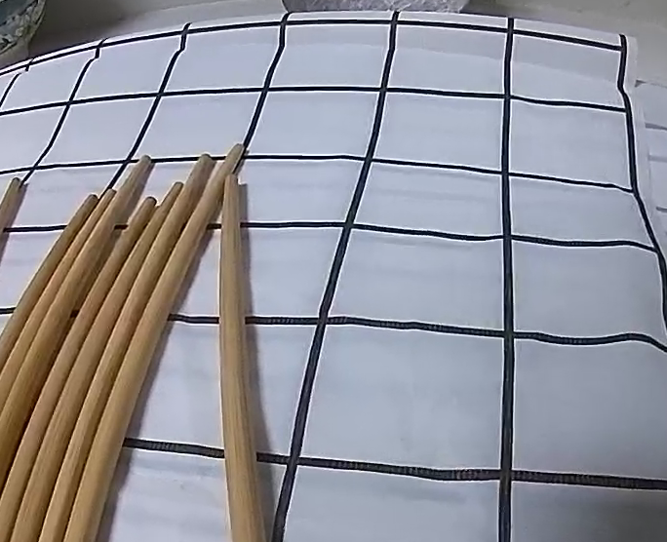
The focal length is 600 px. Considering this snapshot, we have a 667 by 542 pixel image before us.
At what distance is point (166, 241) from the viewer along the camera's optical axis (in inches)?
7.16

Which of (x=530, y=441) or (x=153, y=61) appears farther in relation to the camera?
(x=153, y=61)

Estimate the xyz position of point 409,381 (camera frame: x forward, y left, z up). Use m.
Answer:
(0.139, -0.018, -0.026)

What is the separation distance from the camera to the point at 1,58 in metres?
0.319

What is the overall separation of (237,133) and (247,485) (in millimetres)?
148

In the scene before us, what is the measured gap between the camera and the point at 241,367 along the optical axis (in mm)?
145

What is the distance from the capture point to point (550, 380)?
0.134 m

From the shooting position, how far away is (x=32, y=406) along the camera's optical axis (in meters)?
0.144

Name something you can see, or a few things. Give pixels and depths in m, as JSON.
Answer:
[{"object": "checked cloth", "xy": [461, 226], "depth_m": 0.180}, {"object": "chopsticks", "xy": [42, 382], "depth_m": 0.149}]

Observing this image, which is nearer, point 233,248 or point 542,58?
point 233,248

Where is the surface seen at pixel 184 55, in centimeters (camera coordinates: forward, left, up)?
(25.5, 6.8, 10.0)

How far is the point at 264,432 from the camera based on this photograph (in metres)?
0.133

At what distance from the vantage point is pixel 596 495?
112mm

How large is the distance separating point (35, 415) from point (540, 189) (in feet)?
0.550

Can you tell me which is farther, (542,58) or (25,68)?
(25,68)

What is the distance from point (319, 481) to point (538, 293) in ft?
0.254

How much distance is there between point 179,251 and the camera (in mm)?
177

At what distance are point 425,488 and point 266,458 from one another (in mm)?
36
